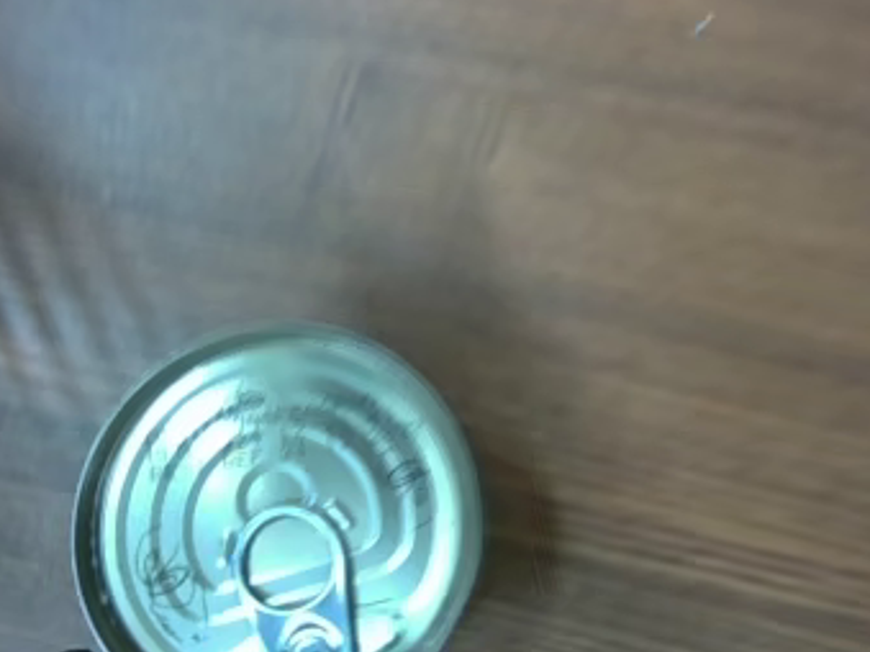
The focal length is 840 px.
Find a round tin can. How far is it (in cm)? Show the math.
Pixel: (283, 527)
Edge pixels: (91, 626), (463, 440)
Size in pixels = sqrt((463 - 91)^2 + (626 - 440)^2) = 416 px
Real size ≈ 7.6 cm
Depth = focal length * real size / size in pixels = 840 * 7.6 / 416 = 15.3 cm
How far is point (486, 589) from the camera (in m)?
0.183
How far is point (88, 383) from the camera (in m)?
0.191
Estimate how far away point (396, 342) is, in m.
0.192
